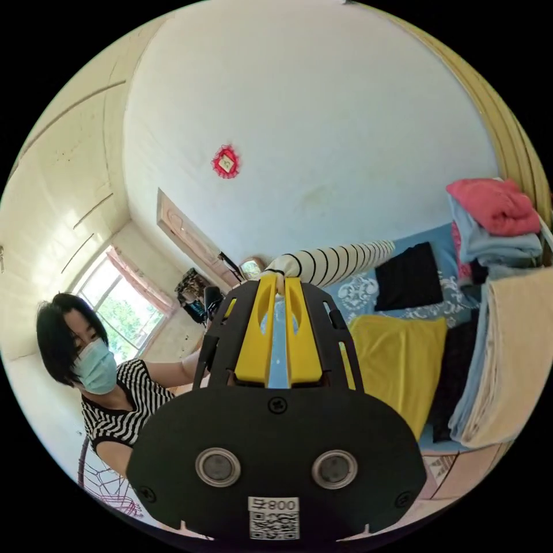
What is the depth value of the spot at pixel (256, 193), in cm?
111.3cm

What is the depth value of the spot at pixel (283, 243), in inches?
54.7in

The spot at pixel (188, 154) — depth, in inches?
39.9in

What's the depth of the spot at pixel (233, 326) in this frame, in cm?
7.7cm

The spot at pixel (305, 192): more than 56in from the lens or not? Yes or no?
No

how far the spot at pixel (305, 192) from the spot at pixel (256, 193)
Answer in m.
0.394m

